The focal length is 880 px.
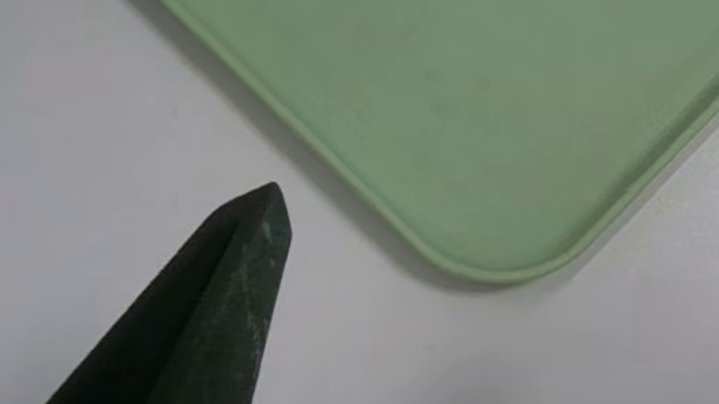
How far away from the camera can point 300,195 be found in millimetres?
273

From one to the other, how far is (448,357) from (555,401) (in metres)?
0.03

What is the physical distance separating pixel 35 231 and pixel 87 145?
0.096 ft

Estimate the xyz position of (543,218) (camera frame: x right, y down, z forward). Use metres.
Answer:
(0.055, 0.005, 0.258)

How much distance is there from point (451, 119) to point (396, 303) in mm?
58

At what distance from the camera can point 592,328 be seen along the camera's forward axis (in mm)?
249

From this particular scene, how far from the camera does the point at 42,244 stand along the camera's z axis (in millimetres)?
282

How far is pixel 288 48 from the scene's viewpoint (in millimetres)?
282

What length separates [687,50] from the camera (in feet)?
0.86

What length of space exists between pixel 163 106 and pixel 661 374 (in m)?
0.17

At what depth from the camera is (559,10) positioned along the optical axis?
271 mm

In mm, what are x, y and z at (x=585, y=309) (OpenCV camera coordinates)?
(67, 32, 251)

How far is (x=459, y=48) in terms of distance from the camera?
10.77 inches

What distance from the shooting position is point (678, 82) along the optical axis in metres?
0.26

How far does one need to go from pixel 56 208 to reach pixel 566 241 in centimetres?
15.2

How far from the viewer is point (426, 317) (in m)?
0.26

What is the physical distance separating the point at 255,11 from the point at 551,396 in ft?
0.49

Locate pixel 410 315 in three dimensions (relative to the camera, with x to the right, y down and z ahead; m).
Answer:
(0.016, 0.033, 0.259)
